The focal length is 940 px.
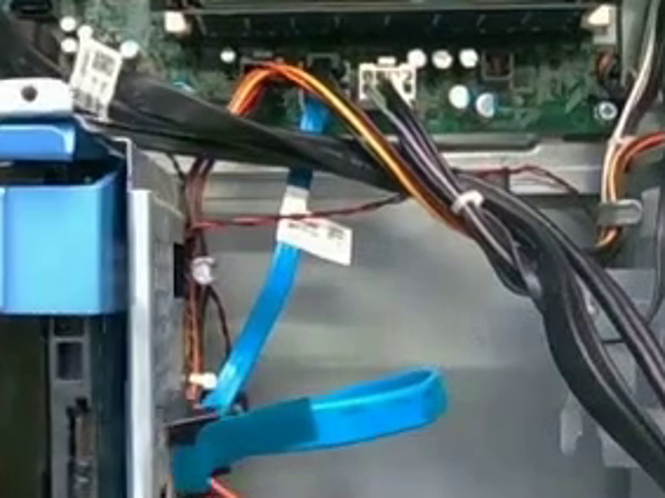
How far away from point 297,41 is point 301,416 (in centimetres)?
14.8

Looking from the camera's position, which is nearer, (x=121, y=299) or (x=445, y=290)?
(x=121, y=299)

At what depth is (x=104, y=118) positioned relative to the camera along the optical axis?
0.265 meters

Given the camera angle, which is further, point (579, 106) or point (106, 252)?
point (579, 106)

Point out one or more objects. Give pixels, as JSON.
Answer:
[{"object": "blue cable", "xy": [334, 412]}]

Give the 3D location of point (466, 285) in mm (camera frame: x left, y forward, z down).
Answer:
(-49, 348, 14)

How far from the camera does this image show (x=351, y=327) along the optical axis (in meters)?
0.345

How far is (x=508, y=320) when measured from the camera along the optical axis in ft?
1.143

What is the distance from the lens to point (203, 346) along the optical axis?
0.269 metres

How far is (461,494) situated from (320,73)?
0.162 metres

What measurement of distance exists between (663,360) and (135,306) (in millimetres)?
133

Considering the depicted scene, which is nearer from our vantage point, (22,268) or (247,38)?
(22,268)

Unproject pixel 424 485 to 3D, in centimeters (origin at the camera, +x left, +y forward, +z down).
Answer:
(-3.3, 34.3, 8.7)

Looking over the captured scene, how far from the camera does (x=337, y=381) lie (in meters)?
0.344

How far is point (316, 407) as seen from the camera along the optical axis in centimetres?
22.5

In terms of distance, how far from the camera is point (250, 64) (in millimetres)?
307

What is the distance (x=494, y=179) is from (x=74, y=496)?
0.658ft

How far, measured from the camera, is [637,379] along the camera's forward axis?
0.249m
